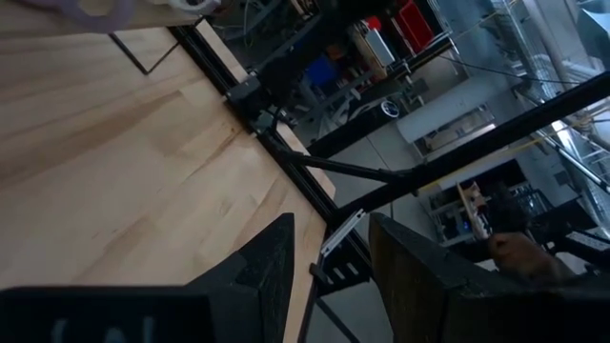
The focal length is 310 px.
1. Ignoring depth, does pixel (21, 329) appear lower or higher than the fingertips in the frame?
lower
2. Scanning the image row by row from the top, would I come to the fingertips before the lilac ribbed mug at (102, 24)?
no
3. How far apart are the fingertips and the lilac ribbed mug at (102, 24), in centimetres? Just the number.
29.8
